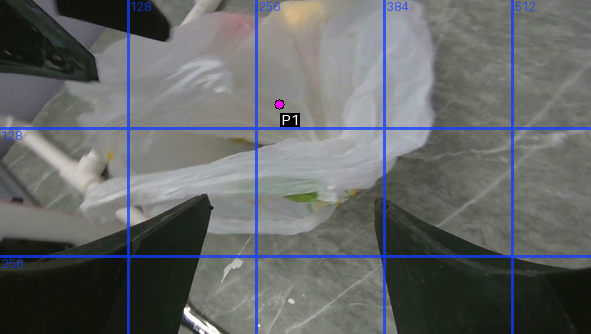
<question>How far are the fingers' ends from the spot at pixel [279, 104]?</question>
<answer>147 mm.</answer>
